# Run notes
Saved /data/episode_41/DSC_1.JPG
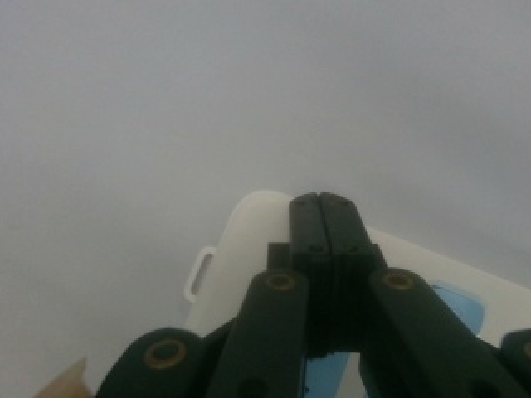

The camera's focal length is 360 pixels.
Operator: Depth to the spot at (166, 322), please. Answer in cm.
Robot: 13.8
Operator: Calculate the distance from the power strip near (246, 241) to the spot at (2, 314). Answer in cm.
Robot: 10.2
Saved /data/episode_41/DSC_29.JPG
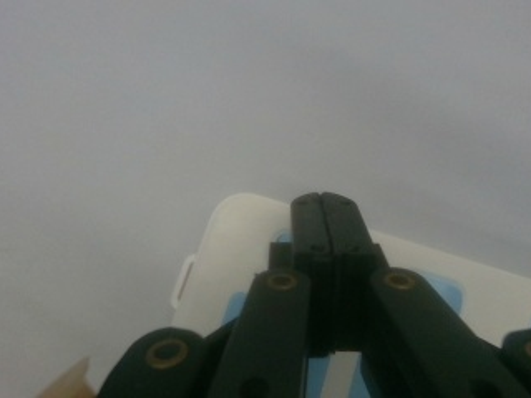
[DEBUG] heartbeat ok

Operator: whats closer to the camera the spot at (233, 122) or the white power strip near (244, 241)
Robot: white power strip near (244, 241)
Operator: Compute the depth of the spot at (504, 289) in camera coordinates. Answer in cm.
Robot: 10.8
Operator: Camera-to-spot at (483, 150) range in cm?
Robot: 15.1
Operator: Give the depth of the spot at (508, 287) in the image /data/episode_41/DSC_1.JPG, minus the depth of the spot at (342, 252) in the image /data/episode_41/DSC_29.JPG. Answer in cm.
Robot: 2.9
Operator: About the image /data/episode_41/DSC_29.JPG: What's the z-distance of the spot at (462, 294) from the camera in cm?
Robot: 10.8
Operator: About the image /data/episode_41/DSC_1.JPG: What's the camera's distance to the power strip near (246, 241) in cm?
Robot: 11.4
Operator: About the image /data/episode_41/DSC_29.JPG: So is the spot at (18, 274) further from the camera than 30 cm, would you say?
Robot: No
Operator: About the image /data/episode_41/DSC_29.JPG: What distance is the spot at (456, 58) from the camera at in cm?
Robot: 16.1
